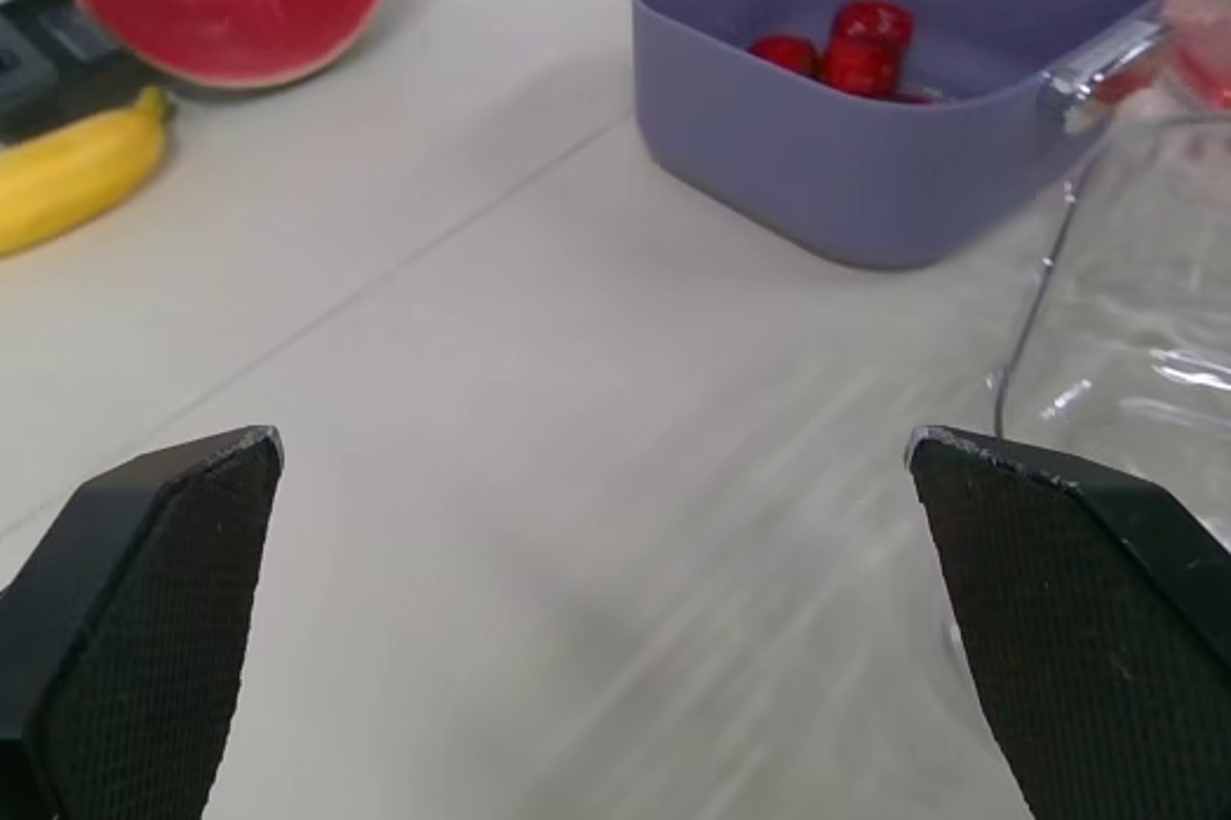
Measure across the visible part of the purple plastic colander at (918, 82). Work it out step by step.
Physical size ≈ 14.6 cm
Edges: (634, 15), (1100, 125)
Apparent size = sqrt((1100 - 634)^2 + (125 - 15)^2) = 479 px
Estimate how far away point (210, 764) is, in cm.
7.9
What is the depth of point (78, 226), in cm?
35.8
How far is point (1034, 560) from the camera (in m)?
0.08
